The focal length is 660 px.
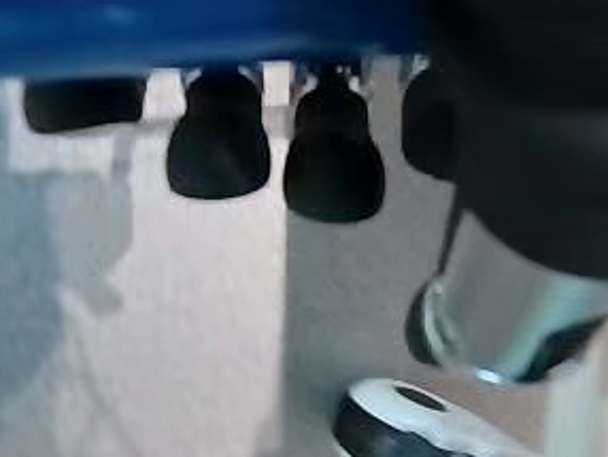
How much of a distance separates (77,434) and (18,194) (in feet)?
0.520

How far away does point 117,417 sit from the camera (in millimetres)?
427

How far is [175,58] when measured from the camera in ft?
0.221

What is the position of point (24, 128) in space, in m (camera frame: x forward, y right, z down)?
(0.364, -0.153, -0.054)

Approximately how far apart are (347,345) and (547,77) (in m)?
0.476

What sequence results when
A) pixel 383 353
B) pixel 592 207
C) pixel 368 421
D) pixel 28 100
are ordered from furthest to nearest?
1. pixel 383 353
2. pixel 368 421
3. pixel 28 100
4. pixel 592 207

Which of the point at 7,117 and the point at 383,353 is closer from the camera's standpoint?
the point at 7,117

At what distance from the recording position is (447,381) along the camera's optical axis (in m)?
0.562

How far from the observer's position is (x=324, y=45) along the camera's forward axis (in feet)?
0.232

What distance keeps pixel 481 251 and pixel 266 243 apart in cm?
39.0

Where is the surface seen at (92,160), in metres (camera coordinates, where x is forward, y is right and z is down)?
(0.386, -0.123, -0.040)

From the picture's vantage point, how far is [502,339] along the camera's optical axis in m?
0.078

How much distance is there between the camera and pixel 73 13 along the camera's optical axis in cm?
6.0

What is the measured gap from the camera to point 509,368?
0.276ft

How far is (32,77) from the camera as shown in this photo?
0.065 metres

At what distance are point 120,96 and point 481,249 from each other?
0.081 m

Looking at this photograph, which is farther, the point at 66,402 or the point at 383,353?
the point at 383,353

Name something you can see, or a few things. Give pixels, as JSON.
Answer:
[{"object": "caster wheel", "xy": [411, 449]}]
